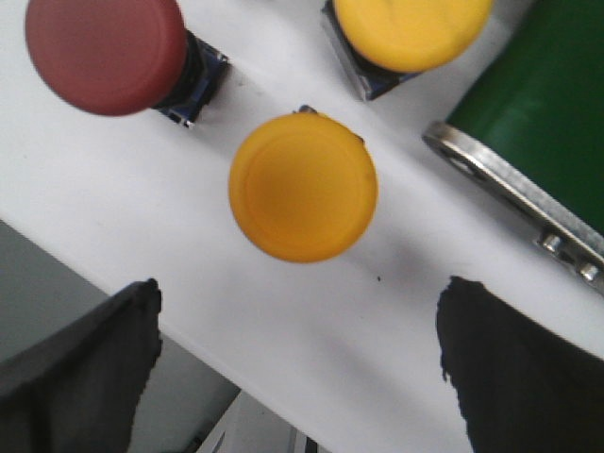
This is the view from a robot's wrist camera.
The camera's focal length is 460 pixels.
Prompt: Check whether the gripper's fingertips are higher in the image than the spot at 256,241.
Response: No.

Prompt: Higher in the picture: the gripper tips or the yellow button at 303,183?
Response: In the picture, the yellow button at 303,183 appears higher than the gripper tips.

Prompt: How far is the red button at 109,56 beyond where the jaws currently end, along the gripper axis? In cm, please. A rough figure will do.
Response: To be level with the red button at 109,56, the gripper must still advance 2 centimeters.

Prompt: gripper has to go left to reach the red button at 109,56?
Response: yes

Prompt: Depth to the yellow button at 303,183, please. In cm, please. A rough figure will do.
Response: From the viewpoint of this photo, the yellow button at 303,183 is 12 centimeters away.

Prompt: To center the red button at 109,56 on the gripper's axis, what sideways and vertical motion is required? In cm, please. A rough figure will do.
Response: The in-plane displacement from the gripper axis to the red button at 109,56 amounts to 5 centimeters left and 7 centimeters up.

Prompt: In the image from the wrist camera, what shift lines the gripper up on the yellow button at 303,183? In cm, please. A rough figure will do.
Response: To face the yellow button at 303,183 head-on, the hand should translate 0 centimeters right and 4 centimeters up.

